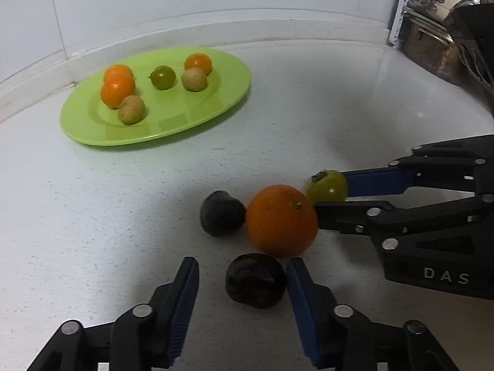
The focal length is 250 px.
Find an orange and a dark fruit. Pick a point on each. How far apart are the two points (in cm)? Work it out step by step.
Orange: pixel (280, 216), depth ≈ 12.6 cm
Dark fruit: pixel (255, 281), depth ≈ 11.3 cm
Gap across the image ≈ 3.2 cm
Depth gap = 12.6 - 11.3 = 1.3 cm
Straight-line distance = sqrt(gap across the image^2 + depth gap^2) = sqrt(3.2^2 + 1.3^2) = 3.5 cm
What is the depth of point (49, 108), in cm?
25.8
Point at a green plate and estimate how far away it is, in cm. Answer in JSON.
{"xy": [89, 121], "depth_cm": 20.8}
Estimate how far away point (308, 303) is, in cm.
8.1
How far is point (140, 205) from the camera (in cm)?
16.6
